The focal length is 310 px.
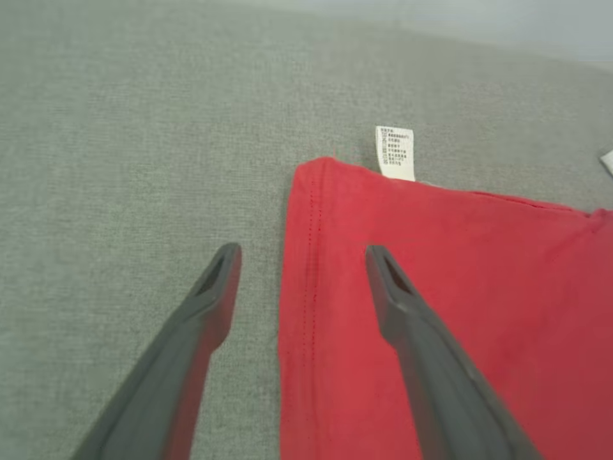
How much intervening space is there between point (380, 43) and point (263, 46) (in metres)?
0.102

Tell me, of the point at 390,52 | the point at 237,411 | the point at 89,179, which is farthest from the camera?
the point at 390,52

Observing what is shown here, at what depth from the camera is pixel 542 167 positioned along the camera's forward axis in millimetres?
239

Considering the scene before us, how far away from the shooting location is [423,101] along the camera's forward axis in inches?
9.48

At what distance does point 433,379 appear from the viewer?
6.6 centimetres

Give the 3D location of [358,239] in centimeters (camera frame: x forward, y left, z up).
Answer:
(16.7, -2.8, -0.5)

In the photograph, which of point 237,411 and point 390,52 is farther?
point 390,52

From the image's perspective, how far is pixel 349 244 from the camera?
0.540ft

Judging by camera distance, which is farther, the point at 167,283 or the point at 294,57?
the point at 294,57

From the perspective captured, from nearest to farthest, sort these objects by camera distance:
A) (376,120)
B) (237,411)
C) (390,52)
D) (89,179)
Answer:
(237,411), (89,179), (376,120), (390,52)

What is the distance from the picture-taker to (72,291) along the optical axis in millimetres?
139

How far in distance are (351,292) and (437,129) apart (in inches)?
5.77

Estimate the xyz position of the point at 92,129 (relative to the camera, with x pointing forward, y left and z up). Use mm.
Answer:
(173, 123, 58)

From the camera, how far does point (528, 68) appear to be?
0.308 metres

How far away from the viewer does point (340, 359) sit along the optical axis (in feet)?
0.476

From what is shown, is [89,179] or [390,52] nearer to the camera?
[89,179]

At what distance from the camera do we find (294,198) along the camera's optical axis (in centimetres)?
17.0

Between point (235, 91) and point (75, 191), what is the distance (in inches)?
4.48

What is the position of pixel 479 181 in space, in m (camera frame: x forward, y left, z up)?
(0.217, -0.119, 0.033)

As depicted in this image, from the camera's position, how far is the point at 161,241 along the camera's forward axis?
155 millimetres

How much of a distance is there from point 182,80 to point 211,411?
195mm

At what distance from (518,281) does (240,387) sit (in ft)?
0.558

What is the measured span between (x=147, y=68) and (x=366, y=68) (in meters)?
0.158
